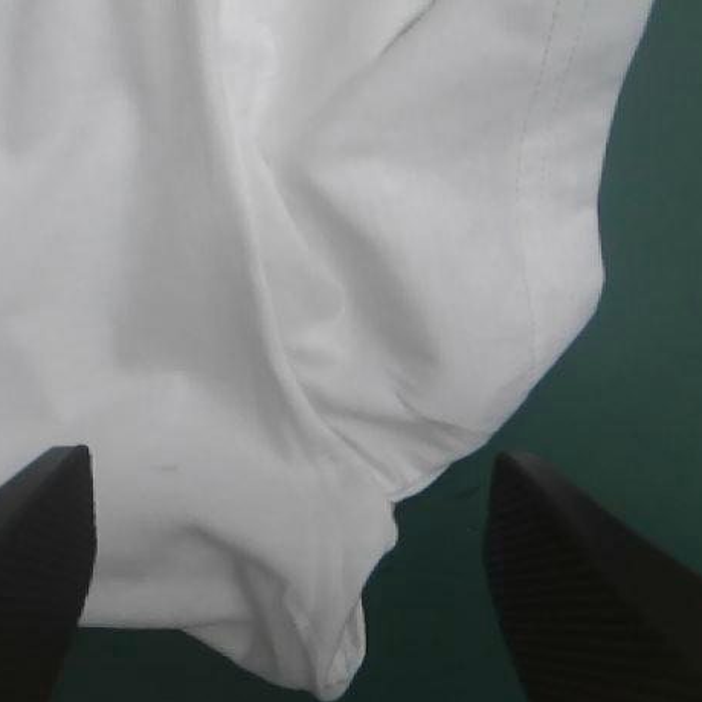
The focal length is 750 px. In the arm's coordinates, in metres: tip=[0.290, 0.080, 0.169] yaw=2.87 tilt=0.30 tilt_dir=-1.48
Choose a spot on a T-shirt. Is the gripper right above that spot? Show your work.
T-shirt: pixel (101, 205)
Spot straight below the gripper: (319, 398)
Error right in the image: about -0.062 m
Error up in the image: about 0.051 m
Image right, in the arm's axes = (cos(yaw), sin(yaw)) = (cos(2.87), sin(2.87)) = (-0.963, 0.268)
Image up, in the arm's axes = (-sin(yaw), cos(yaw)) = (-0.268, -0.963)
Move = error right * image right + error up * image up = -0.062 * (-0.963, 0.268) + 0.051 * (-0.268, -0.963) = (0.046, -0.066) m
Goal = tip + move = (0.290, 0.080) + (0.046, -0.066) = (0.336, 0.014) m
Length of the move = sqrt(0.046^2 + (-0.066)^2) = 0.080 m
Lined up (within 0.02 m)? 0.080 >= 0.02, so no
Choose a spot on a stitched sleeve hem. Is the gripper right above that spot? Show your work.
Stitched sleeve hem: pixel (559, 281)
Spot straight below the gripper: (319, 398)
Error right in the image: about 0.061 m
Error up in the image: about 0.034 m
Image right, in the arm's axes = (cos(yaw), sin(yaw)) = (cos(2.87), sin(2.87)) = (-0.963, 0.268)
Image up, in the arm's axes = (-sin(yaw), cos(yaw)) = (-0.268, -0.963)
Move = error right * image right + error up * image up = 0.061 * (-0.963, 0.268) + 0.034 * (-0.268, -0.963) = (-0.068, -0.016) m
Goal = tip + move = (0.290, 0.080) + (-0.068, -0.016) = (0.222, 0.064) m
Length of the move = sqrt((-0.068)^2 + (-0.016)^2) = 0.070 m
Lined up (within 0.02 m)? 0.070 >= 0.02, so no
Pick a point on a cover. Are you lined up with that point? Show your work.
Cover: pixel (132, 310)
Spot straight below the gripper: (319, 398)
Error right in the image: about -0.054 m
Error up in the image: about 0.022 m
Image right, in the arm's axes = (cos(yaw), sin(yaw)) = (cos(2.87), sin(2.87)) = (-0.963, 0.268)
Image up, in the arm's axes = (-sin(yaw), cos(yaw)) = (-0.268, -0.963)
Move = error right * image right + error up * image up = -0.054 * (-0.963, 0.268) + 0.022 * (-0.268, -0.963) = (0.046, -0.036) m
Goal = tip + move = (0.290, 0.080) + (0.046, -0.036) = (0.336, 0.044) m
Length of the move = sqrt(0.046^2 + (-0.036)^2) = 0.058 m
Lined up (within 0.02 m)? 0.058 >= 0.02, so no
